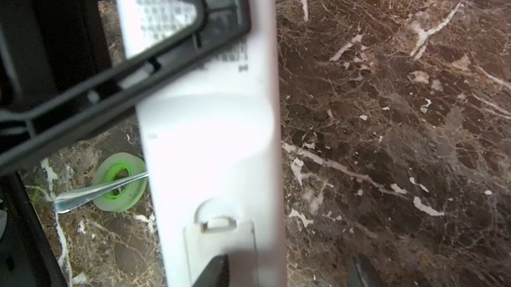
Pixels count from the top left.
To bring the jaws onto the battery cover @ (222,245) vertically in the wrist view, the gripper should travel 8 millimetres up.
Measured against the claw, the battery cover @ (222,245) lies left.
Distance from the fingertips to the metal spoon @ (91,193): 227 millimetres.
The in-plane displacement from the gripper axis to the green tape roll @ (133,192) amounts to 139 millimetres left and 79 millimetres down.
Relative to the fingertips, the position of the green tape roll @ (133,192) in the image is higher.
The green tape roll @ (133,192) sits 205 millimetres from the gripper's fingertips.
